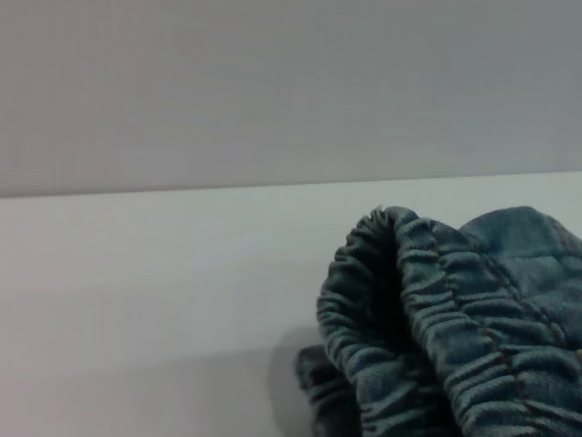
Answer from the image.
For point [299, 321] and point [232, 168], whose distance to the camera is larger? Tell me briefly.
Answer: I think point [232, 168].
For point [136, 325] and point [303, 18], whose distance to the camera is larger? Tell me briefly.
Answer: I think point [303, 18].
For point [531, 114] and point [219, 359], whose distance to the camera is larger? Tell me briefly.
Answer: I think point [531, 114].
Tell me the distance between the camera and point [289, 57]. Tell me briefly.
Answer: About 12.8 in from the camera.
Using depth, how far is point [299, 321] from point [289, 57]? Tell me briefly.
Answer: The distance is about 4.7 in.
dist point [219, 359] to point [232, 168]? Tell me briefly.
Answer: Around 4.7 in.
